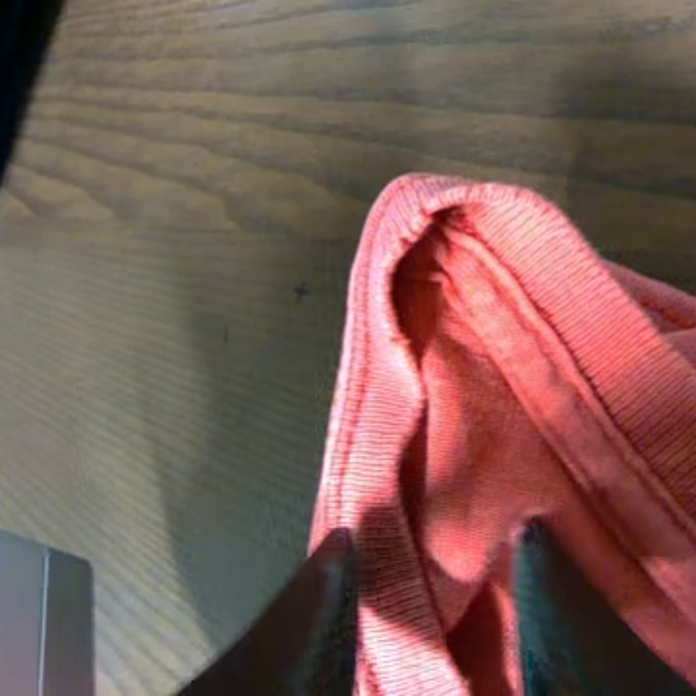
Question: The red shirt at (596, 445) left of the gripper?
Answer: No.

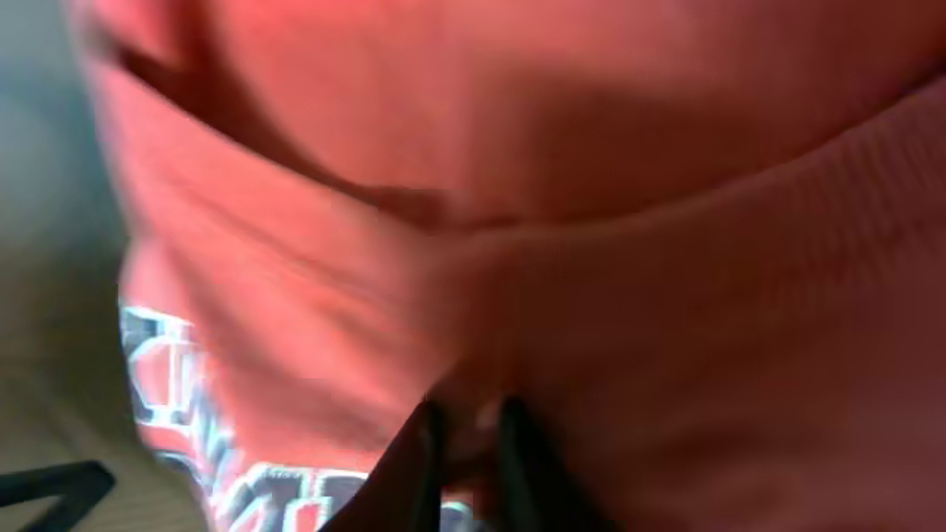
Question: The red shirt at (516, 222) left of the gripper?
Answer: No.

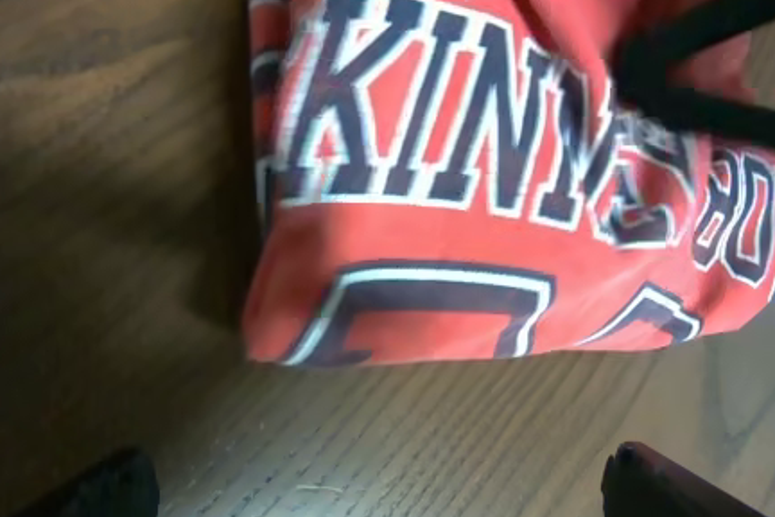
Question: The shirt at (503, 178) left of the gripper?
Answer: No.

